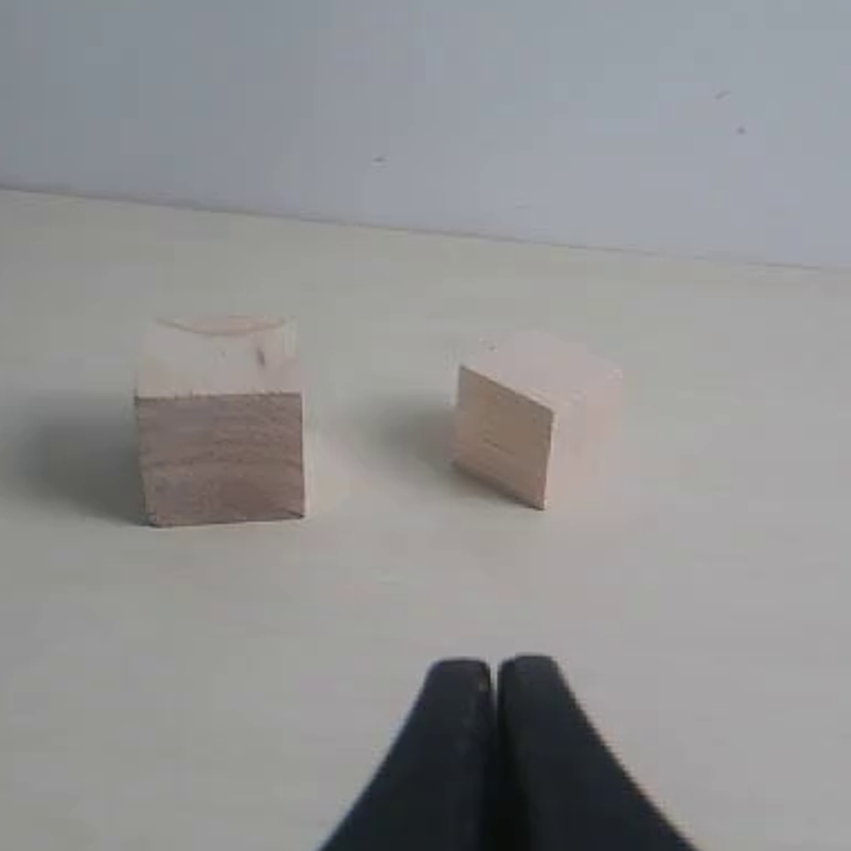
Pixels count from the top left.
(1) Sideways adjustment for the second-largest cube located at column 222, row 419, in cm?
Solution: Looks like 9.1 centimetres to the left.
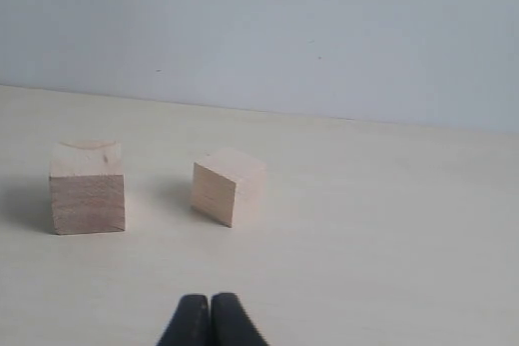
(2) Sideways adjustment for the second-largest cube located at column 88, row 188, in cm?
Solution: Looks like 9.1 centimetres to the left.
